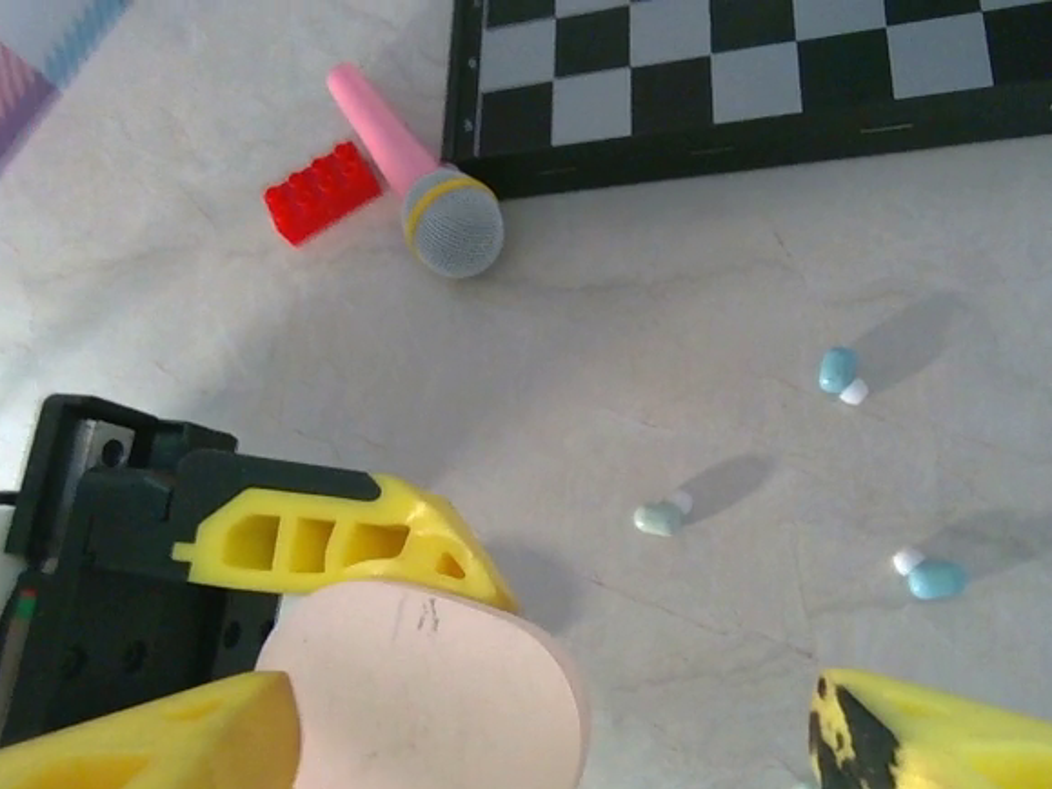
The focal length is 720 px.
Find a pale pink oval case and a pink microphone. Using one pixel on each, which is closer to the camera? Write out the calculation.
Pale pink oval case: at (444, 708), depth ≈ 11.8 cm
Pink microphone: at (451, 217), depth ≈ 35.5 cm
Compare the depths: 11.8 < 35.5
Answer: pale pink oval case
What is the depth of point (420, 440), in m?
0.38
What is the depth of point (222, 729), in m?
0.07
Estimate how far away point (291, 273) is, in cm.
42.8
